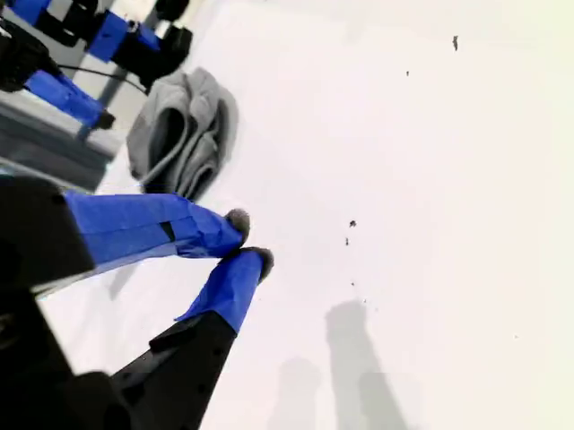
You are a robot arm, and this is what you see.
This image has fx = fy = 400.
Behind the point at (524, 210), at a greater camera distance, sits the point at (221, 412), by 68mm.
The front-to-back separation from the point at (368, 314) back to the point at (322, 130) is 71mm.
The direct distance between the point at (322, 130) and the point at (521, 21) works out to 102mm.
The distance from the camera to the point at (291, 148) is 238mm.
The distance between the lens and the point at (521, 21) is 146mm.
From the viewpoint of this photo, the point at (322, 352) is 158mm away.
